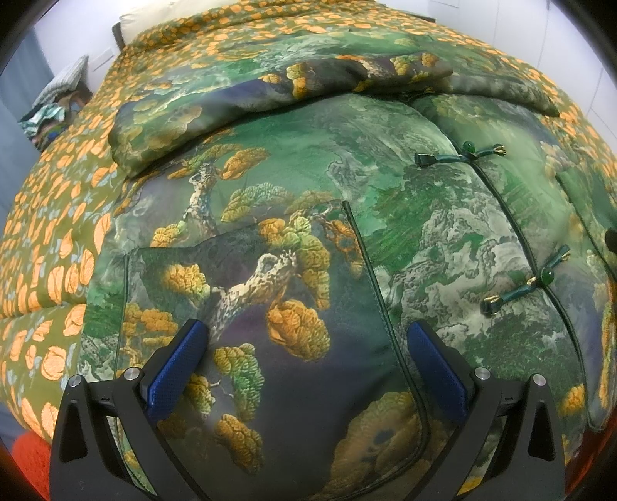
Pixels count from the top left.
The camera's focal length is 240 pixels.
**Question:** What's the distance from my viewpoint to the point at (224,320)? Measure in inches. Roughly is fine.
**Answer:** Its depth is about 4 inches.

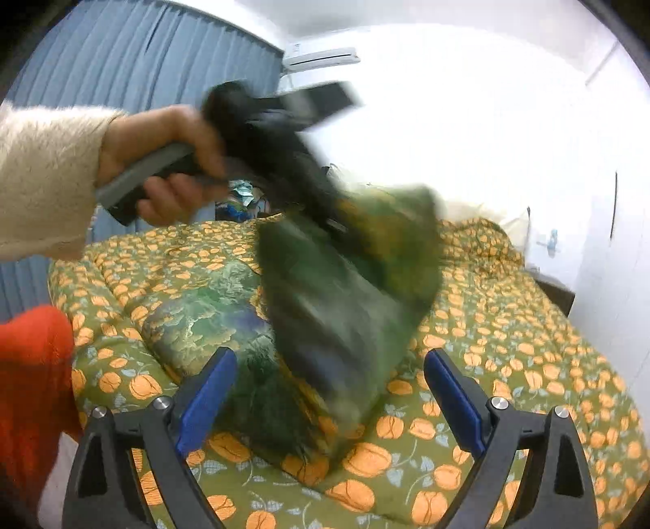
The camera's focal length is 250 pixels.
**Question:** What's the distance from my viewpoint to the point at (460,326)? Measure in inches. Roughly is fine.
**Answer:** Its depth is about 20 inches.

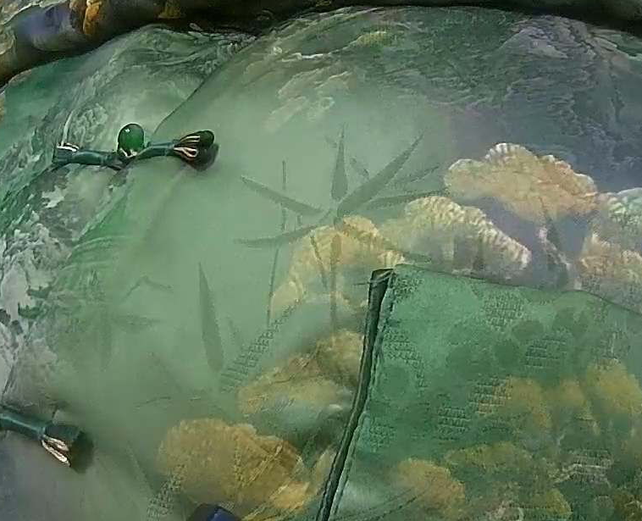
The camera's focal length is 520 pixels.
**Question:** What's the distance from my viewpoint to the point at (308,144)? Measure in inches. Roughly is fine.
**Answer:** Its depth is about 6 inches.

